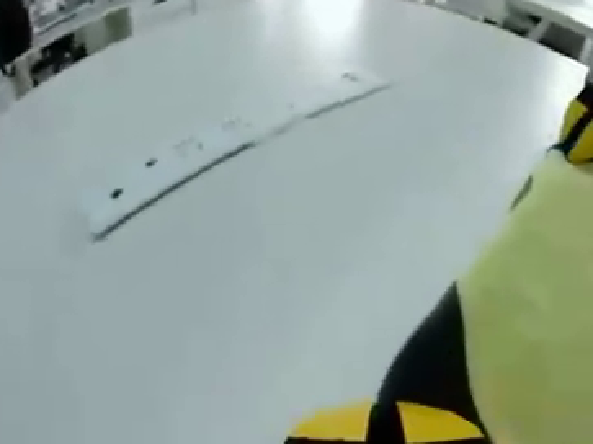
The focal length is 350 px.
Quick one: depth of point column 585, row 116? 0.202 meters
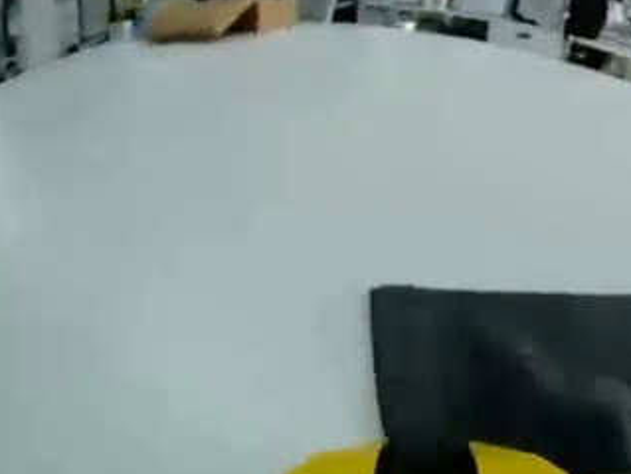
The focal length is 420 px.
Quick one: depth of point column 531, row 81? 0.560 meters
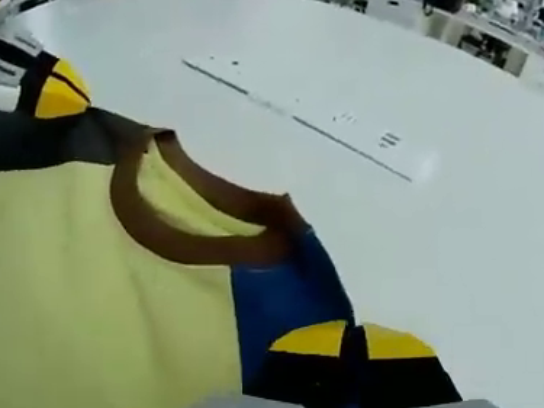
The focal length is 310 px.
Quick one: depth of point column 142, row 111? 0.250 meters
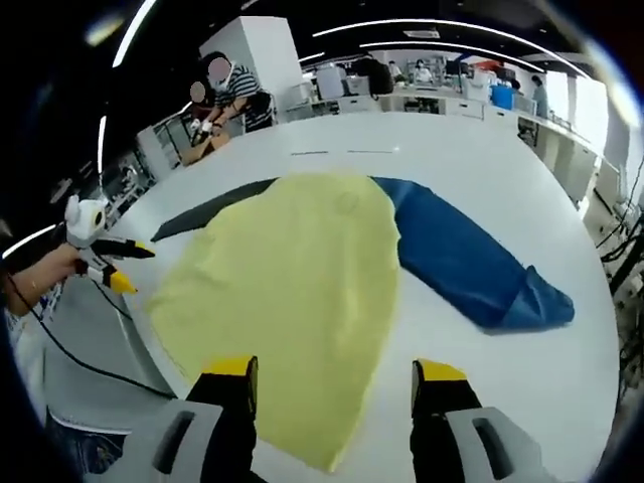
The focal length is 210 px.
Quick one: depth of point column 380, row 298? 0.188 meters
